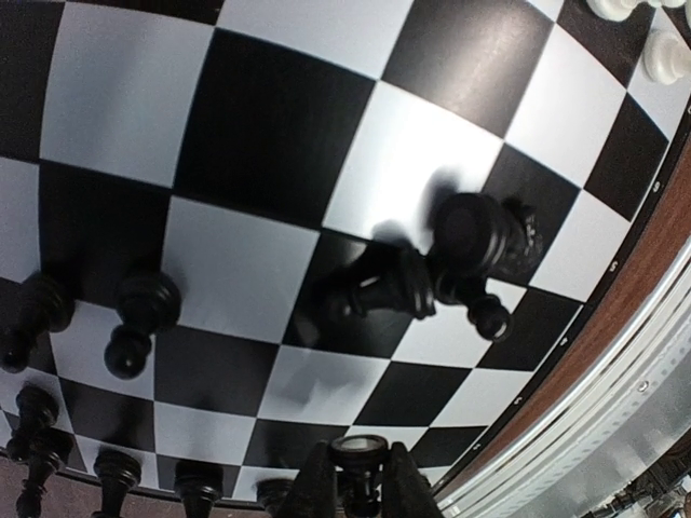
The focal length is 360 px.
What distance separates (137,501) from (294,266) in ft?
0.61

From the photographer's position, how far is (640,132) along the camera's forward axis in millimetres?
79

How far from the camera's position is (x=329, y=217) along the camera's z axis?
0.07 meters

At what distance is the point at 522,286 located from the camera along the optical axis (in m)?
0.10

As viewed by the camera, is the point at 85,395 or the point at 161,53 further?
the point at 85,395

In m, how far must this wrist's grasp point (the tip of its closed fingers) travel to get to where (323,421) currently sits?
0.02

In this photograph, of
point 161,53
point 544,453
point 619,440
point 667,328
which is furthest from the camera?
point 619,440

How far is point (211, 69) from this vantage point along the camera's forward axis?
0.179 feet

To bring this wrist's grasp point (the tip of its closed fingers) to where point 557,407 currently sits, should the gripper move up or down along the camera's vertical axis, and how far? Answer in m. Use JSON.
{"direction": "down", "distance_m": 0.027}

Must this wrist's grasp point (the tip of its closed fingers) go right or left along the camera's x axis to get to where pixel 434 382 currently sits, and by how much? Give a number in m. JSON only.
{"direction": "right", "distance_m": 0.024}

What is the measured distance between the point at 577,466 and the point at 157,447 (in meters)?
0.33

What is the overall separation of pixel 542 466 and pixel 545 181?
237 mm

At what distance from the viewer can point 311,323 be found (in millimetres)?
87

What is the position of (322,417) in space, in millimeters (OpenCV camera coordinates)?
(-11, 46, 107)

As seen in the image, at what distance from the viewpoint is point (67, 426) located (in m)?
0.09

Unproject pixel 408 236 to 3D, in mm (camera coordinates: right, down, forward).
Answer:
(12, -7, 81)

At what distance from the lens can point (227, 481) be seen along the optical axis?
12.0 cm

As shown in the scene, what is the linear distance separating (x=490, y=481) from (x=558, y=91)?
245mm

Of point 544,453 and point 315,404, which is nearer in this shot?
point 315,404

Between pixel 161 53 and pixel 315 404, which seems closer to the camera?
pixel 161 53

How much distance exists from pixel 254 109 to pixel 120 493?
129mm

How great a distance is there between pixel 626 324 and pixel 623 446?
230 millimetres

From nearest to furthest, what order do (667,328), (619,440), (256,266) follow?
(256,266) → (667,328) → (619,440)

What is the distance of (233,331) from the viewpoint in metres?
0.08

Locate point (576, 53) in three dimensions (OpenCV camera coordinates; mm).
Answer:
(52, -51, 64)

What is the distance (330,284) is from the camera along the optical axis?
83mm

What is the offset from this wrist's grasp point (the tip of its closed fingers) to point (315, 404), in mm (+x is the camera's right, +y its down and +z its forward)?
(-13, -13, 11)
